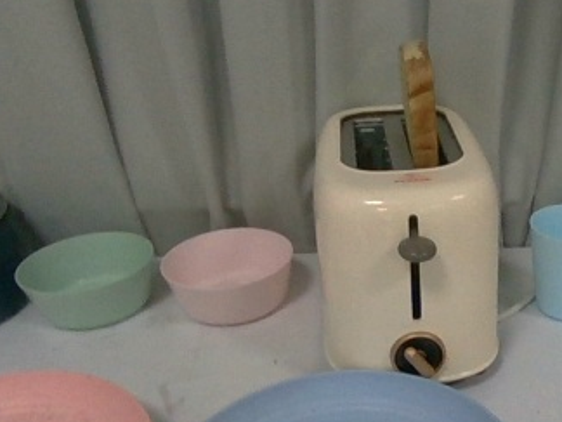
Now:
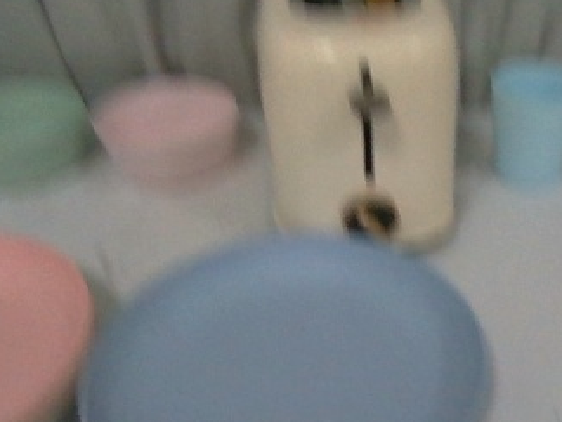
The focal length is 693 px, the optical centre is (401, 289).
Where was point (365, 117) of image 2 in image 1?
[412, 263]
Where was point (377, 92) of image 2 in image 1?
[423, 240]
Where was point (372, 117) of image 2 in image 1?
[419, 263]
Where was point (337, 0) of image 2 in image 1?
[386, 157]
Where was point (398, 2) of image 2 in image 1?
[442, 158]
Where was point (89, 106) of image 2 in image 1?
[159, 255]
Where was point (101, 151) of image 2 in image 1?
[169, 296]
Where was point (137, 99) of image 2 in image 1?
[203, 247]
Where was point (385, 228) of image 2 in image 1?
[433, 364]
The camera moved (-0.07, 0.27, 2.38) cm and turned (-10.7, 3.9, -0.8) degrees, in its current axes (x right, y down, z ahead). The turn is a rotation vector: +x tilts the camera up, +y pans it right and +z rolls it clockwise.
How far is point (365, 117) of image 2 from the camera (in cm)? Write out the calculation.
In image 1: (412, 263)
Lens distortion: small
Corrected for the turn = (412, 263) rotated by (10.7, -3.9, 0.8) degrees = (366, 131)
Shift in y = 131 - 117 = 14 px
Pixels from centre = 131 - 289 = -158 px
Depth = (focal length · move down - pixels from centre · move ahead) / shift = (693 · 0.27 - (-158) · 2.38) / 14 = (187.11 - (-376.04)) / 14 = 563.15 / 14 = 40.2 cm
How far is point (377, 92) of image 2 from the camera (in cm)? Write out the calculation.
In image 1: (423, 240)
Lens distortion: small
Corrected for the turn = (423, 240) rotated by (10.7, -3.9, 0.8) degrees = (377, 107)
Shift in y = 107 - 92 = 15 px
Pixels from centre = 107 - 289 = -182 px
Depth = (focal length · move down - pixels from centre · move ahead) / shift = (693 · 0.27 - (-182) · 2.38) / 15 = (187.11 - (-433.16)) / 15 = 620.27 / 15 = 41.4 cm
